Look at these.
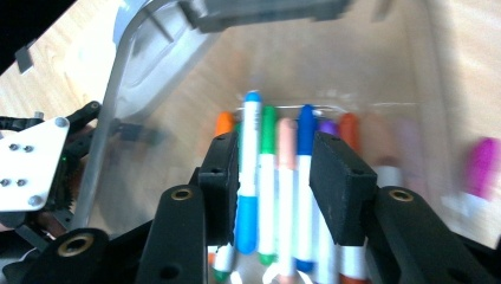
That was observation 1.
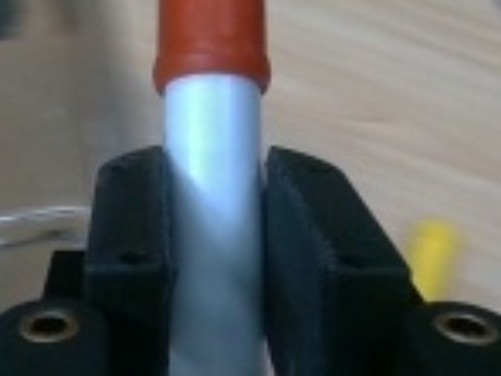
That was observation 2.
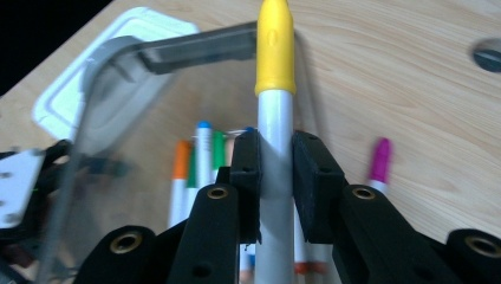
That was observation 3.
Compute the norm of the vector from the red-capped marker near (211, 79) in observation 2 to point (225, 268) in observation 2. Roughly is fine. Just about 3 cm.
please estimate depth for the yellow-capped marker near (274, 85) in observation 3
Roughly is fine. I'd say 11 cm.
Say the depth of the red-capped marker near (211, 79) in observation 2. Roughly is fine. It's about 11 cm away.
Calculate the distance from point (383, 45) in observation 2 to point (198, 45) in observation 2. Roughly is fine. Estimated: 27 cm.
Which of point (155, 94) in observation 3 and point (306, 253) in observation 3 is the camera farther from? That's point (155, 94) in observation 3.
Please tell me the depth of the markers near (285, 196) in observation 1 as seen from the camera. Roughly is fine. Close to 21 cm.
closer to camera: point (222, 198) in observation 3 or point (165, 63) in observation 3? The nearer one is point (222, 198) in observation 3.
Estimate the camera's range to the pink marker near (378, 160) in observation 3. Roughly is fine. The camera is 24 cm from the pink marker near (378, 160) in observation 3.
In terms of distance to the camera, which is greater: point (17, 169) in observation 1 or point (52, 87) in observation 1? Probably point (52, 87) in observation 1.
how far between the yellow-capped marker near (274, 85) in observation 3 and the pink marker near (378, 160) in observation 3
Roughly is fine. Looks like 18 cm.
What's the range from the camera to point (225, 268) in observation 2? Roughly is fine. That's 10 cm.
